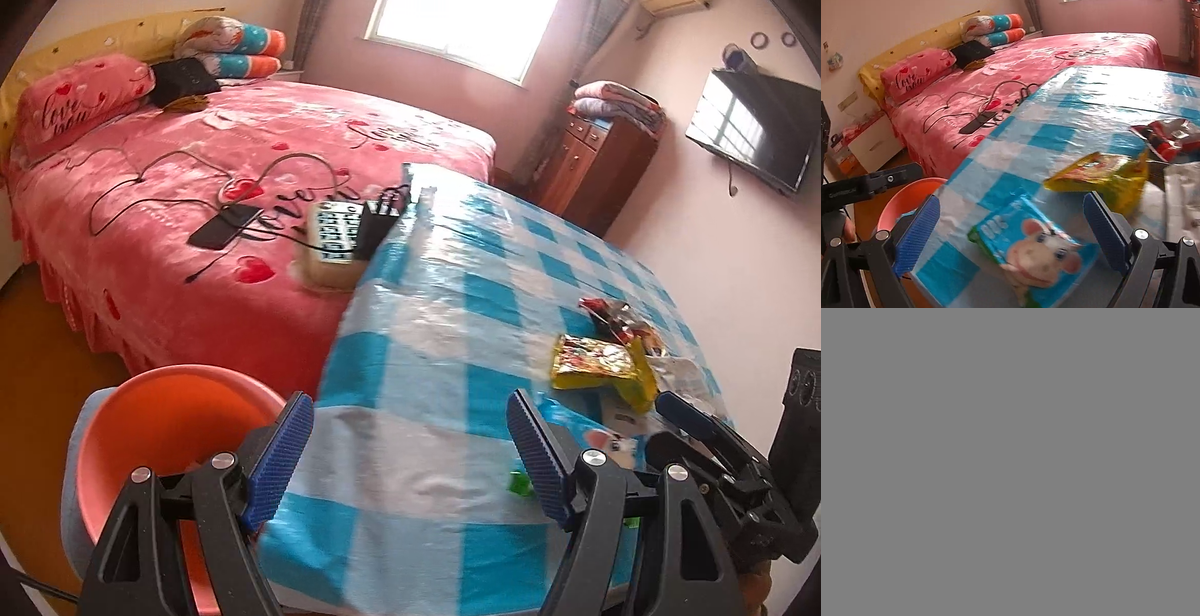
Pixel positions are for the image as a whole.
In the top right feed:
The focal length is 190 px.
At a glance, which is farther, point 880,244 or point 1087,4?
point 1087,4

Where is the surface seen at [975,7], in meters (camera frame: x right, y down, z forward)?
(-0.485, -1.958, 2.005)

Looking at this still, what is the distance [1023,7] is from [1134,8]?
5.769 ft

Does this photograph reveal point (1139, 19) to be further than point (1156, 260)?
Yes

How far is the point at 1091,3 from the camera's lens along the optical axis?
1831mm

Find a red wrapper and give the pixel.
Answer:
(1165, 139)

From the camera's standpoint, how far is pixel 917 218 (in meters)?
0.085

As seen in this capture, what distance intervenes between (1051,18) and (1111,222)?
3.221 meters

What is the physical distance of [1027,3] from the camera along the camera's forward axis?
2.393 meters

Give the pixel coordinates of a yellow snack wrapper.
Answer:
[1103, 176]

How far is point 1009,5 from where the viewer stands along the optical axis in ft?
7.554

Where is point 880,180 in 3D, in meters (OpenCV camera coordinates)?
(-0.143, 0.031, 0.177)

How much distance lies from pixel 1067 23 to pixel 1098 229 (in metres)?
3.098

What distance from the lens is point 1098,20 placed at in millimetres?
1952

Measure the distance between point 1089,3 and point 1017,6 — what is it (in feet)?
3.773

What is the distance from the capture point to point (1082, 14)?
2.047 metres

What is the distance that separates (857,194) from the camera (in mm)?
164

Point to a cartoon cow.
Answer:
[1032, 247]

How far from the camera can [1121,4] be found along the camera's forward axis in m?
1.560

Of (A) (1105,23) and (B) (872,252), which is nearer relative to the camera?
(B) (872,252)
